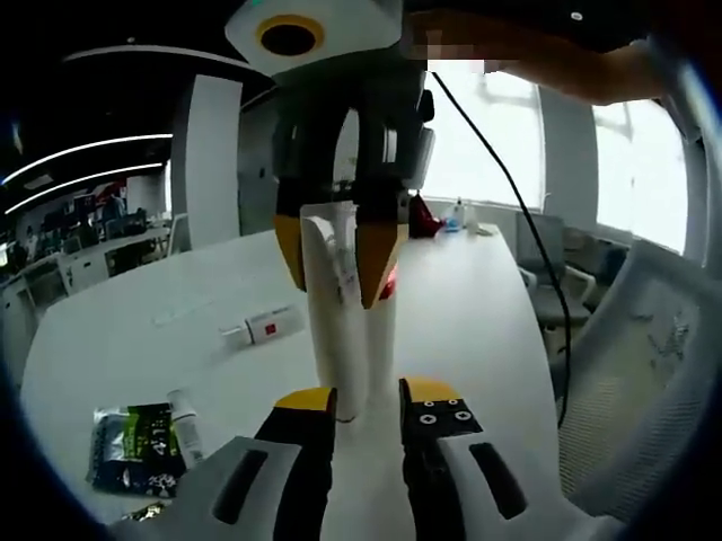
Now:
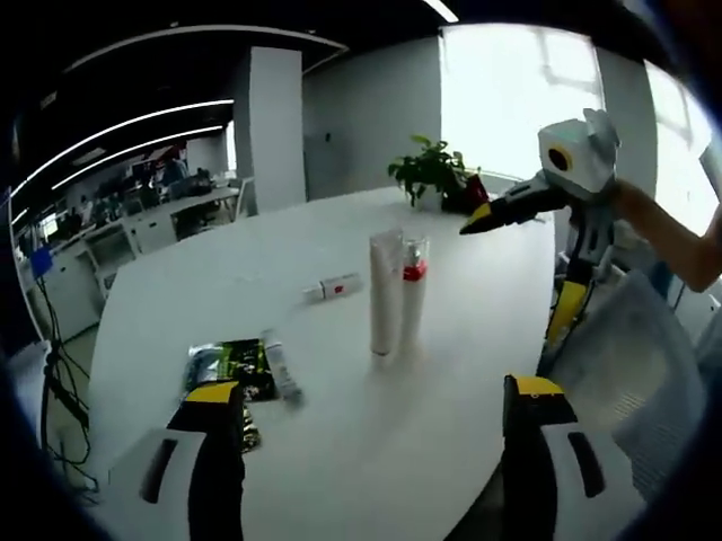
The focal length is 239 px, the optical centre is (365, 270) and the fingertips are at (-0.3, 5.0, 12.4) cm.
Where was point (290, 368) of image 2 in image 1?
[207, 449]
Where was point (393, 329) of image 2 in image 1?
[354, 383]
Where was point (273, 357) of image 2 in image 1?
[184, 433]
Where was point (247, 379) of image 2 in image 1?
[159, 463]
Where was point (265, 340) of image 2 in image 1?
[175, 406]
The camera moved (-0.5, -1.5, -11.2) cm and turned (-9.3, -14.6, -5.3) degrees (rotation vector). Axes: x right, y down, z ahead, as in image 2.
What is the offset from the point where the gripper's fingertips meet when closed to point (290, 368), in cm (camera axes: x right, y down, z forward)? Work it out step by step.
Same point in image 1: (207, 449)
Lens distortion: too large to triangulate
Depth by eye ~ 30.0 cm
Right of the camera ~ -10.4 cm
Down from the camera ~ 13.6 cm
Offset = (right, down, depth) - fingertips = (-10.4, 13.6, 30.0) - (-0.3, 5.0, 12.4) = (-10.1, 8.6, 17.6) cm
Between the fingers? no
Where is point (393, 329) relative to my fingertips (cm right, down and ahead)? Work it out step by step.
Same point in image 1: (354, 383)
Lens distortion: too large to triangulate
Depth by eye ~ 27.5 cm
Right of the camera ~ 3.3 cm
Down from the camera ~ 7.0 cm
Offset = (right, down, depth) - fingertips = (3.3, 7.0, 27.5) - (-0.3, 5.0, 12.4) = (3.6, 2.0, 15.1) cm
Between the fingers? no
